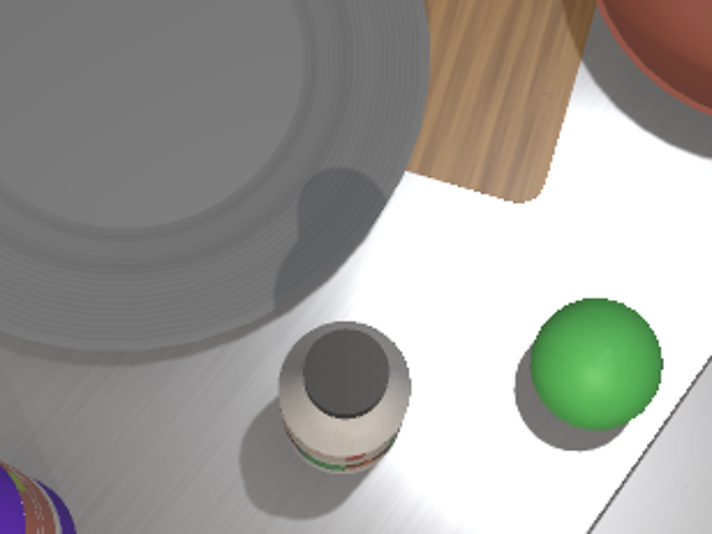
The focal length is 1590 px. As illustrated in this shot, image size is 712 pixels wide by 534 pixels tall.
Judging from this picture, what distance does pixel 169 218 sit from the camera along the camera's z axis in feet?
2.232

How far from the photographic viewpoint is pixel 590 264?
2.244 feet

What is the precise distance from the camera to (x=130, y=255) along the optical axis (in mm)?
672

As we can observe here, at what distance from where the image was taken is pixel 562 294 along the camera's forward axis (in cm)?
68.1

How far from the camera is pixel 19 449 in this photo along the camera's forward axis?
2.173 ft

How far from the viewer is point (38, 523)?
56.7 cm

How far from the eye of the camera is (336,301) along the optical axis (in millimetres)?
678

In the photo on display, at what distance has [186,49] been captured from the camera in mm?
697

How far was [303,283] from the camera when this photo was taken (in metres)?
0.662
